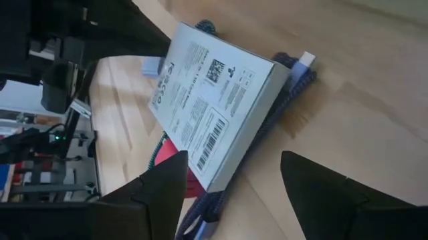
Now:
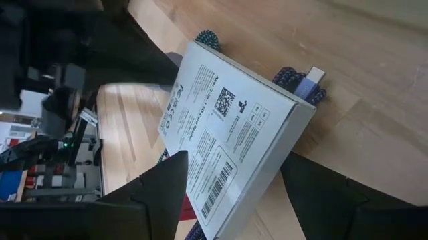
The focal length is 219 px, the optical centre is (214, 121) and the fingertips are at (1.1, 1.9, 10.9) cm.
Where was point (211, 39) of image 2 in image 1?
[209, 28]
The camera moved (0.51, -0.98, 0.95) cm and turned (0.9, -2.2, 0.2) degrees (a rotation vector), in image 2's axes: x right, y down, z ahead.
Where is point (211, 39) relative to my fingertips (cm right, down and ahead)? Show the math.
Match in image 1: (209, 28)
Lens distortion: small
Corrected for the turn = (209, 28) rotated by (-0.9, 2.2, -0.2) degrees = (217, 32)
Parallax in y = 32 − 39 = -7 px, too small to triangulate
Estimated depth ≈ 18.7 cm
Right of the camera = (x − centre x) × depth ÷ focal length = (211 − 214) × 18.7 ÷ 219 = -0.3 cm
Down from the camera = (y − centre y) × depth ÷ focal length = (39 − 121) × 18.7 ÷ 219 = -7.0 cm
From the fingertips = (right, down, depth) − fingertips = (-0.3, -7.0, 18.7) − (1.1, 1.9, 10.9) = (-1.4, -8.9, 7.8) cm
Between the fingers? no
